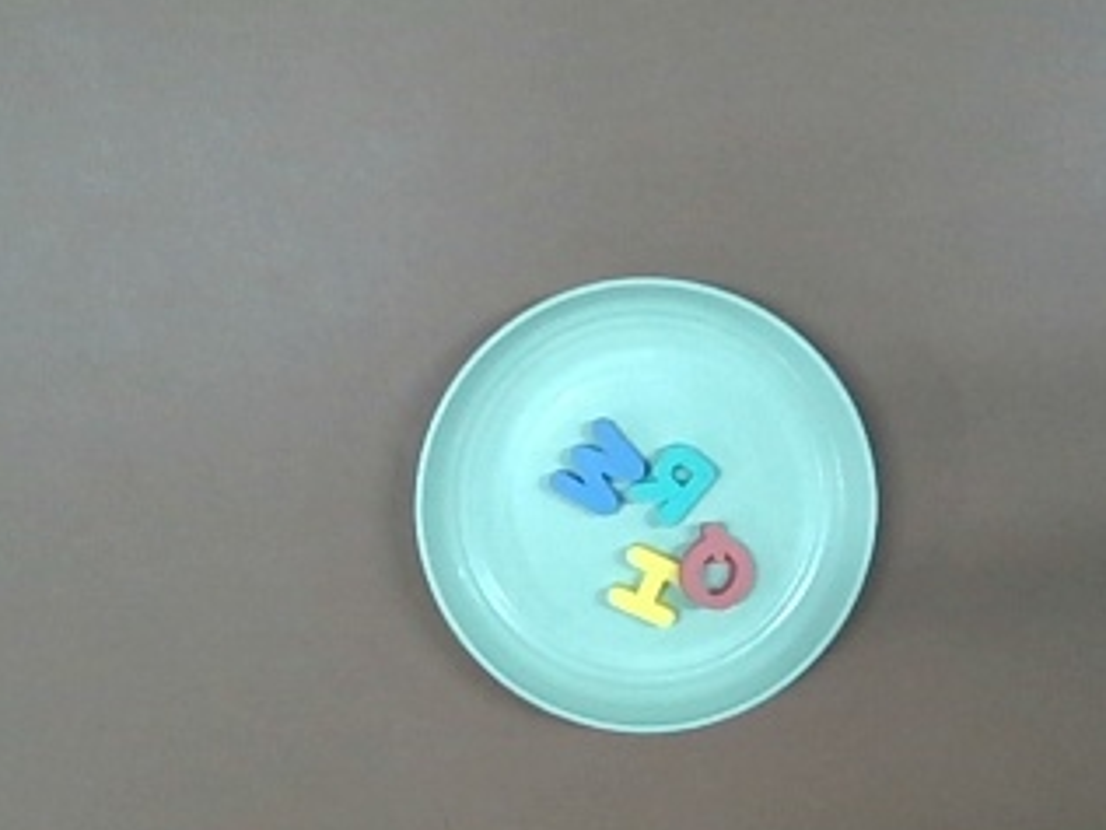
camera to the mint plate distance pls
611 mm.
Looking at the mint plate, how wide is it?
201 mm.
